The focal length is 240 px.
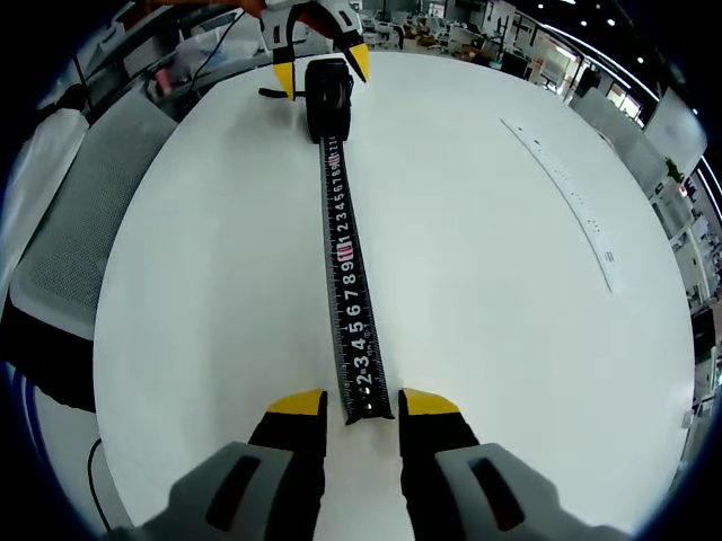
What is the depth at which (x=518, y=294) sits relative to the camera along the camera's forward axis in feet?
0.51

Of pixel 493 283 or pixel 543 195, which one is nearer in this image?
pixel 493 283

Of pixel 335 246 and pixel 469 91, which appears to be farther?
pixel 469 91

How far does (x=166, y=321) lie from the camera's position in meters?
0.14

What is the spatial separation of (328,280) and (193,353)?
11.4cm

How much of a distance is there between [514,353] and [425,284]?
0.08 metres

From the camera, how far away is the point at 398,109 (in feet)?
0.84

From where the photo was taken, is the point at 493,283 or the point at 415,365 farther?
the point at 493,283

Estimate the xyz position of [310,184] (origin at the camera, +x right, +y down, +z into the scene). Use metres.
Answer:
(-0.047, -0.082, 0.193)

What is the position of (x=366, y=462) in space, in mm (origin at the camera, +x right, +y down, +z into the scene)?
(0, 109, 111)

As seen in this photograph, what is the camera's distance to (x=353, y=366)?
12.1 cm

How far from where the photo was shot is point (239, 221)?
0.581 feet

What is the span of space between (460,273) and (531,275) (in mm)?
68

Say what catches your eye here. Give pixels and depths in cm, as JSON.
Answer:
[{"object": "blade", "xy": [344, 259], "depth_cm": 14.8}]

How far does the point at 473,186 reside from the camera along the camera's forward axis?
0.20 m

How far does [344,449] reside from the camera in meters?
0.11

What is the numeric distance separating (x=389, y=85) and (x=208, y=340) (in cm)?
42.9

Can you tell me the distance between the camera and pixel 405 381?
132 mm
